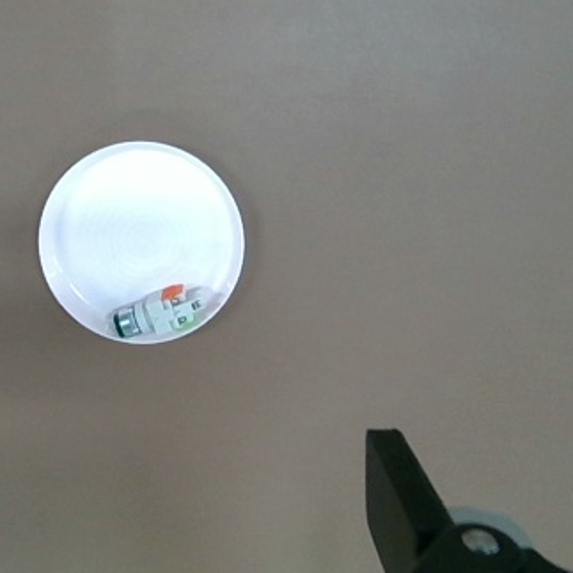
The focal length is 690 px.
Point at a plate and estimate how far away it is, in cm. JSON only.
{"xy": [141, 219], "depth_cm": 62.3}
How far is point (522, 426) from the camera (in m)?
0.650
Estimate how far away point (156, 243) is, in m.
0.626
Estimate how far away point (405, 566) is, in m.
0.119
